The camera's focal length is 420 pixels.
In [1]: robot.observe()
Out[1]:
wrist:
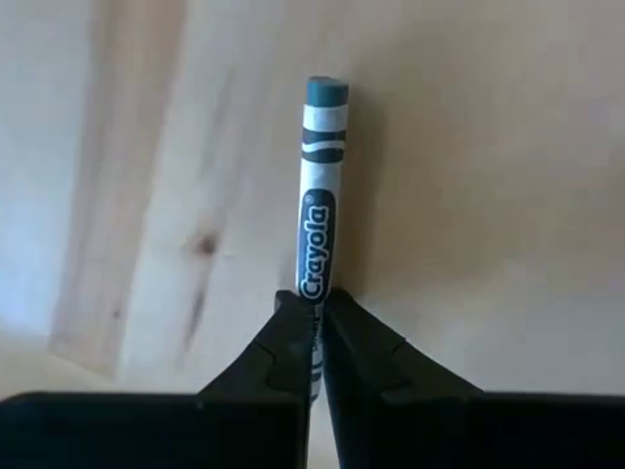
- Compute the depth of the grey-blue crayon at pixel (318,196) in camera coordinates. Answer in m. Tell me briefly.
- Approximately 0.089 m.
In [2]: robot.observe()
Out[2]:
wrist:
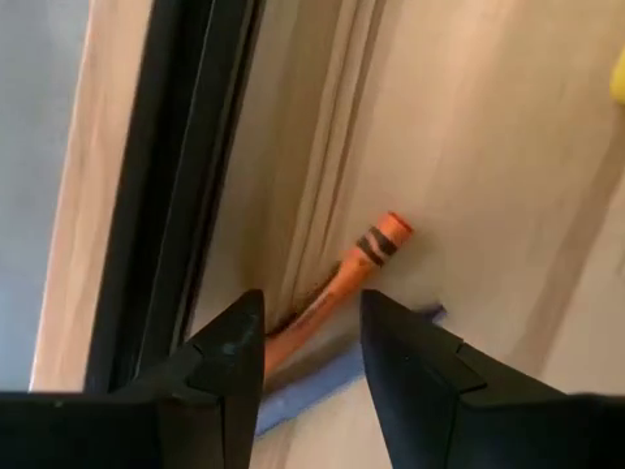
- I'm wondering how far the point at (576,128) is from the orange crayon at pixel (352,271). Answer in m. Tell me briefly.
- Roughly 0.063 m.
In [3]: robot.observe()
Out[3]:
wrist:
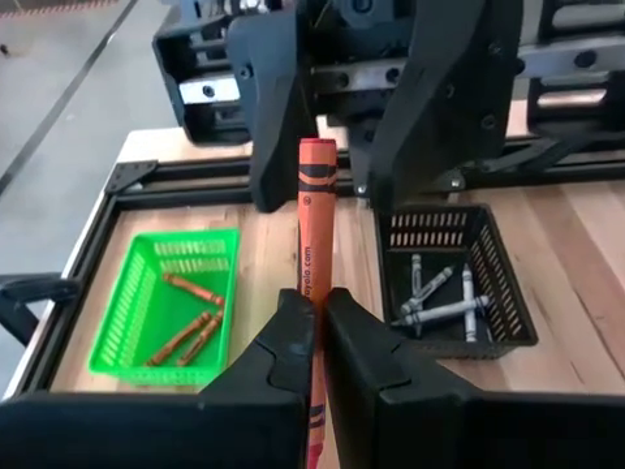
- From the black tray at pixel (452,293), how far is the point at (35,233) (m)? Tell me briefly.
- Approximately 1.909 m.
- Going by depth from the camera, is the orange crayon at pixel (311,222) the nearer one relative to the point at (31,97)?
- yes
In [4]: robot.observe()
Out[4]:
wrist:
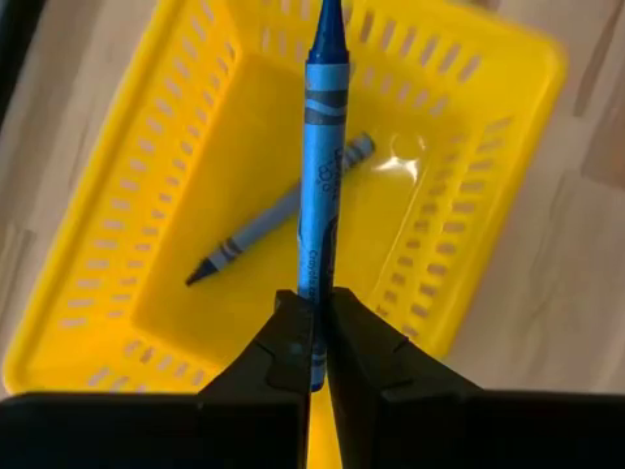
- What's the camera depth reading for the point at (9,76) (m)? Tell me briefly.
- Looks like 0.169 m.
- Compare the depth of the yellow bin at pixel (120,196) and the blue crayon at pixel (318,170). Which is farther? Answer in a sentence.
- The yellow bin lies farther out.
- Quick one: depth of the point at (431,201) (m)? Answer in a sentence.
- I'd say 0.164 m.
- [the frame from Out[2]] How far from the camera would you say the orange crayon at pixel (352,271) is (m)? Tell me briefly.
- Close to 0.110 m.
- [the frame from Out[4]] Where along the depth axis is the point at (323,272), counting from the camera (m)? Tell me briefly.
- Close to 0.096 m.
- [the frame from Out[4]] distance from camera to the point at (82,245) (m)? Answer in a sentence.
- The camera is 0.122 m from the point at (82,245).
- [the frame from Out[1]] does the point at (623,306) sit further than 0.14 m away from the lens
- no
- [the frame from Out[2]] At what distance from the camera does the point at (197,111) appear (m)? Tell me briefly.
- About 0.097 m from the camera.
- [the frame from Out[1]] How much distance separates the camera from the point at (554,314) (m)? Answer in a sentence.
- It's roughly 0.104 m from the lens.
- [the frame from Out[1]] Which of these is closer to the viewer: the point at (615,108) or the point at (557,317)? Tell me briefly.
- The point at (615,108).
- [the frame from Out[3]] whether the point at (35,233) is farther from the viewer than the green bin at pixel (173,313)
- yes
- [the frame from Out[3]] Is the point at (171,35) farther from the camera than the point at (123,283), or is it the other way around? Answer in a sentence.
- The point at (123,283) is more distant.
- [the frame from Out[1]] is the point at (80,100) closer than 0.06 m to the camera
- no
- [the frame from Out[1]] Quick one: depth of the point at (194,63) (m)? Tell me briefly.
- 0.087 m or so.
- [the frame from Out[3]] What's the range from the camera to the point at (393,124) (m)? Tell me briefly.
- About 0.113 m from the camera.
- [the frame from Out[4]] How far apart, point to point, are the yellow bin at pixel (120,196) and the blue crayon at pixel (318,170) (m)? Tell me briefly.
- Estimated: 0.076 m.
